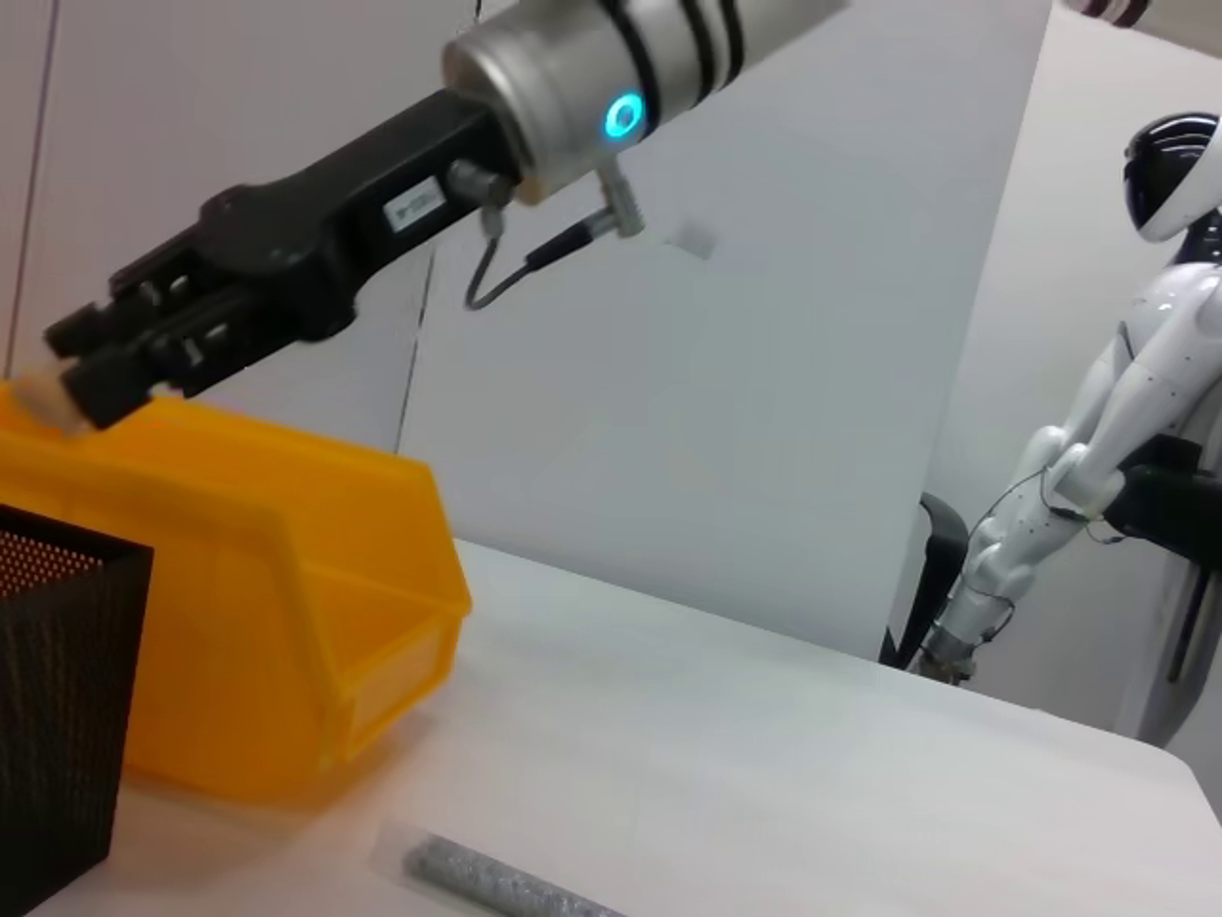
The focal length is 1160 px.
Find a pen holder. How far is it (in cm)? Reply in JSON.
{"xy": [73, 583], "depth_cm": 33.9}
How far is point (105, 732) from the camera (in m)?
0.375
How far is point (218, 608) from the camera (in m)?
0.428
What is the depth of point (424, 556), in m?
0.545
